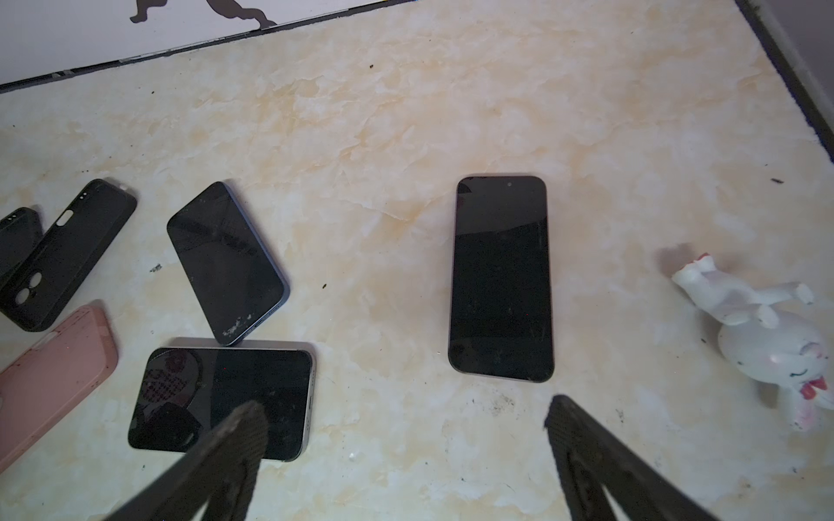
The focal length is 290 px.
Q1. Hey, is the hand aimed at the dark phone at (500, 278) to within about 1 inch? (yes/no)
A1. No.

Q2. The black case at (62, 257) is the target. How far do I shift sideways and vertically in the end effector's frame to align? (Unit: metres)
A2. Left by 0.359 metres, down by 0.061 metres.

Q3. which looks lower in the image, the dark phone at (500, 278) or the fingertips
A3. The fingertips.

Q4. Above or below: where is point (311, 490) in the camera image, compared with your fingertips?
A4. Below.

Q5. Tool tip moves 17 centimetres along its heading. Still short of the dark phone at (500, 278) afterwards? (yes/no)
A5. No.

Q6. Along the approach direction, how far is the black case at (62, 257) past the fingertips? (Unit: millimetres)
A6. 214 millimetres.

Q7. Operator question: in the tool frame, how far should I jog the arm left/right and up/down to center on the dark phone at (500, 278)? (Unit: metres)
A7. Right by 0.074 metres, down by 0.030 metres.

